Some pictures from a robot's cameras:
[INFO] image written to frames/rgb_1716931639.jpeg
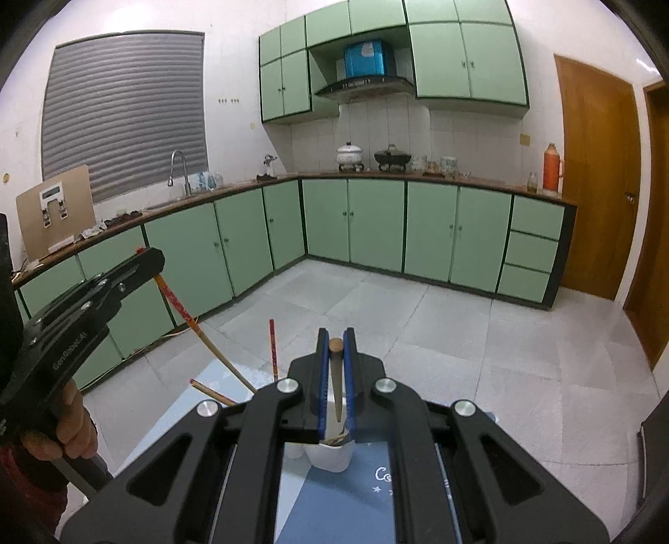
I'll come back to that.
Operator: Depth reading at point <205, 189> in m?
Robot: about 1.88 metres
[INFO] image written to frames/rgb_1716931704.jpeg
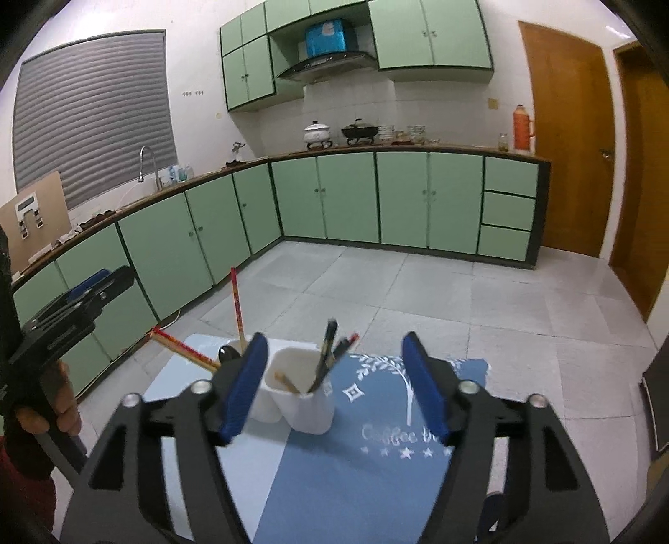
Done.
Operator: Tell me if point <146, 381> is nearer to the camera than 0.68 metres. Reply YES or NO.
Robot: NO
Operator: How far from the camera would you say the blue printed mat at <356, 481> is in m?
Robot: about 0.25 metres
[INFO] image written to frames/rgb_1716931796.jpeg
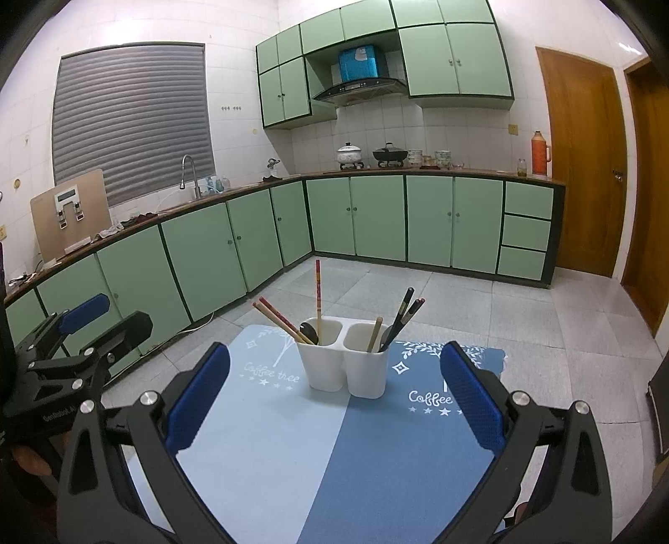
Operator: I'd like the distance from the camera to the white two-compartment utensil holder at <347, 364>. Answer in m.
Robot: about 0.39 metres
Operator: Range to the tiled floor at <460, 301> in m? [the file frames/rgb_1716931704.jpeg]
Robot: about 1.31 metres
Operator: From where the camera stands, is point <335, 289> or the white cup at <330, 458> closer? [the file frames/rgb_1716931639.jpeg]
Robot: the white cup at <330, 458>
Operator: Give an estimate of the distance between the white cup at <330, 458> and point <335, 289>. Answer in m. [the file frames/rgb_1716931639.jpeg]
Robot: about 1.60 metres
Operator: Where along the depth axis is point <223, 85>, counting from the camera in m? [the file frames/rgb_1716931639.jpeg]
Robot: about 1.70 metres
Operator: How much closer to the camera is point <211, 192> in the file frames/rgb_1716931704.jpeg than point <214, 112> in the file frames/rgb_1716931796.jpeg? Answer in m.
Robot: 0.27 metres
